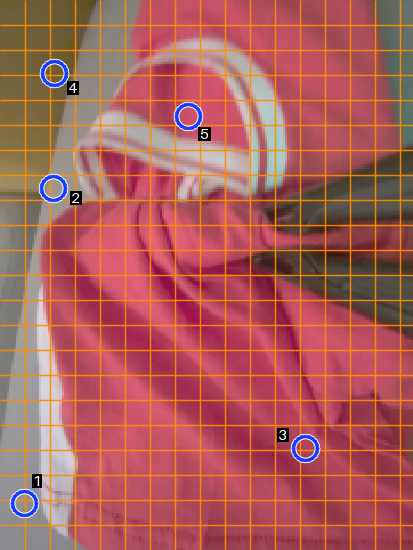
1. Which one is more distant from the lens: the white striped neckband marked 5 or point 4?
point 4
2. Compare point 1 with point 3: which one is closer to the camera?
point 3
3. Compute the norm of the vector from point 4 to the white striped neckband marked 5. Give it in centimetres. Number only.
36.3
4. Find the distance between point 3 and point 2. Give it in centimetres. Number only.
34.1
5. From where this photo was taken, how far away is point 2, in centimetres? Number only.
33.5
